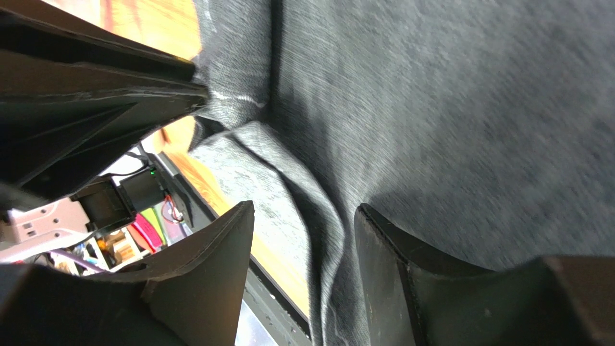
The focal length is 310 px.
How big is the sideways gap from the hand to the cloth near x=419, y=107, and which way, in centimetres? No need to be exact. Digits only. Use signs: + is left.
-4
